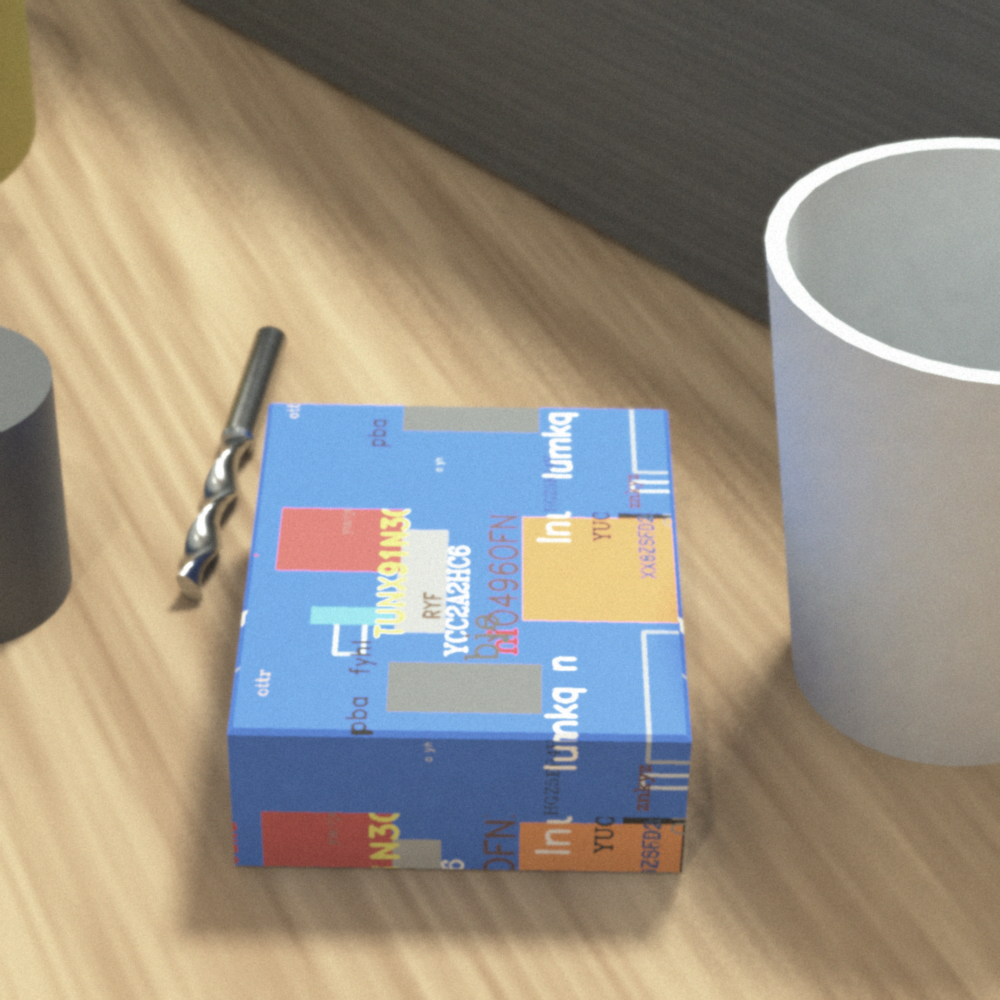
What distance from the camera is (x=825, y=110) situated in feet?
1.692

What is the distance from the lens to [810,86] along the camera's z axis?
516 millimetres

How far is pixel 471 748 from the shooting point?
416mm

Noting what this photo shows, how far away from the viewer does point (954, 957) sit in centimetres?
41.9

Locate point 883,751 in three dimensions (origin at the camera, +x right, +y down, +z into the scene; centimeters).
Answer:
(6.3, 4.1, 45.5)

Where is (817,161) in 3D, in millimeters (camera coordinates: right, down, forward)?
(60, -64, 523)

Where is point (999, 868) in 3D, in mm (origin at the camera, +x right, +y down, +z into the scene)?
(78, 58, 434)

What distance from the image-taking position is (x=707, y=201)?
0.551 m

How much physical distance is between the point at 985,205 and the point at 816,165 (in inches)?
2.93

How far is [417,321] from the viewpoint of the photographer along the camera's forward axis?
55.5 cm

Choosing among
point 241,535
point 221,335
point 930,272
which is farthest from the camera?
point 221,335

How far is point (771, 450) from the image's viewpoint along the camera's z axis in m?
0.522

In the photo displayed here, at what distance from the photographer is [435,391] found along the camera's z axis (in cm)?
53.6

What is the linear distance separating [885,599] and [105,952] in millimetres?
131

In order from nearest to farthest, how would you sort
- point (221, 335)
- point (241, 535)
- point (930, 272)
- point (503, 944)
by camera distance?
point (503, 944) → point (930, 272) → point (241, 535) → point (221, 335)

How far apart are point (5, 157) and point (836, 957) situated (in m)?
0.275

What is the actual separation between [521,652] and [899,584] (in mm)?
59

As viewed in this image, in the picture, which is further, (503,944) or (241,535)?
(241,535)

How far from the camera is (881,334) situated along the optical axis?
0.462m

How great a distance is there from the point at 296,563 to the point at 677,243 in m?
0.149

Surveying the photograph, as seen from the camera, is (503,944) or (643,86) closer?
(503,944)

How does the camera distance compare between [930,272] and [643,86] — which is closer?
[930,272]

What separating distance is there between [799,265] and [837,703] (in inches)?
2.86
